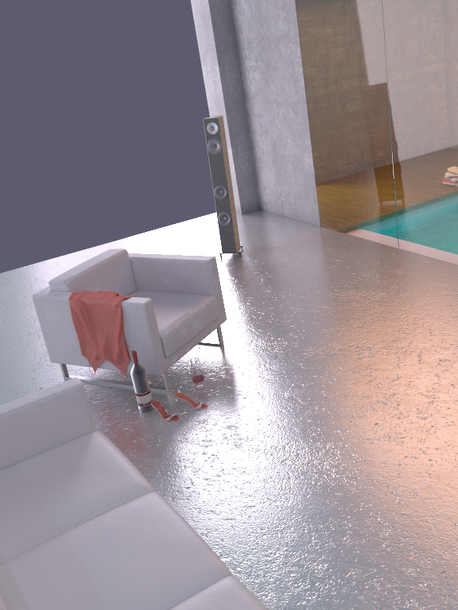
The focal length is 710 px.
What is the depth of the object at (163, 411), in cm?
469.0
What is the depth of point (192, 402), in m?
4.75
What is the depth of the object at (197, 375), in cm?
498.1
